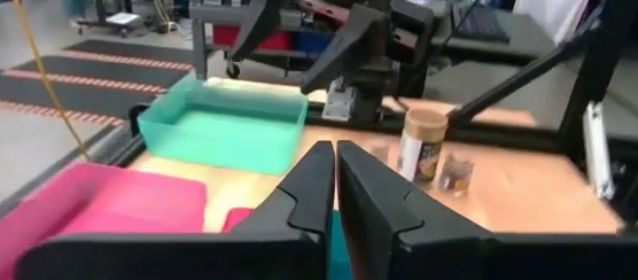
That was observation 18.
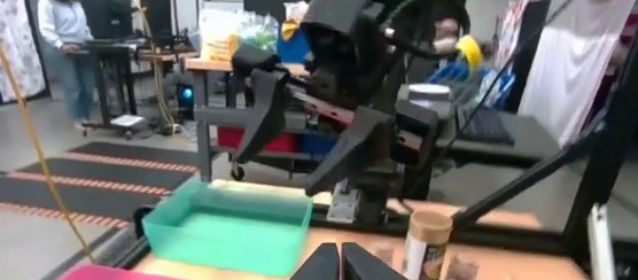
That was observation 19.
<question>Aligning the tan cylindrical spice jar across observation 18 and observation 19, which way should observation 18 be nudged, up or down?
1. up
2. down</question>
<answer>2</answer>
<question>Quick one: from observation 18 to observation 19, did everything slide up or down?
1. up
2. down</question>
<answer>2</answer>
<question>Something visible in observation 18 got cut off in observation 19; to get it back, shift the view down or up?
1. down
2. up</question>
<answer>1</answer>
